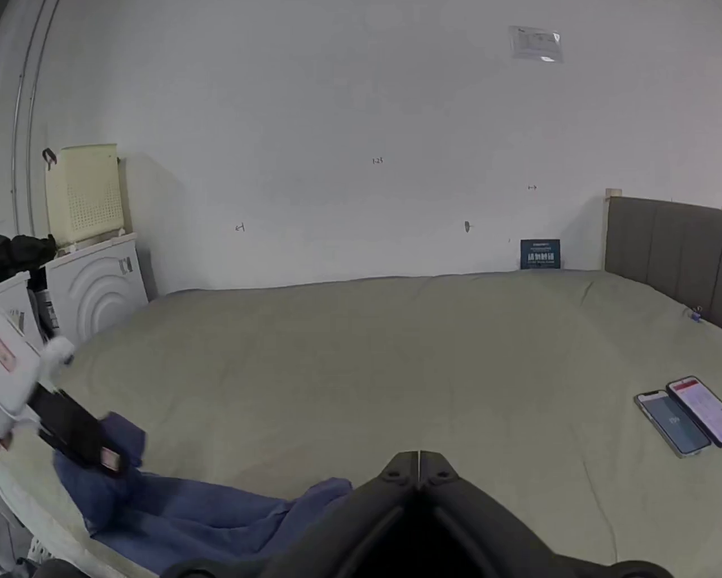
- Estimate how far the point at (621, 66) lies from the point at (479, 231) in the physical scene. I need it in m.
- ~1.042 m
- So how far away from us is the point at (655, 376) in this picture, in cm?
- ~37.2 cm
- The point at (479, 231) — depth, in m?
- ~1.195 m
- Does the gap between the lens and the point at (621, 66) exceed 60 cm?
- yes
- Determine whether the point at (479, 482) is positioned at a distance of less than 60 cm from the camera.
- yes
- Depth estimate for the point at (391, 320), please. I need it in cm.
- ~80.3 cm
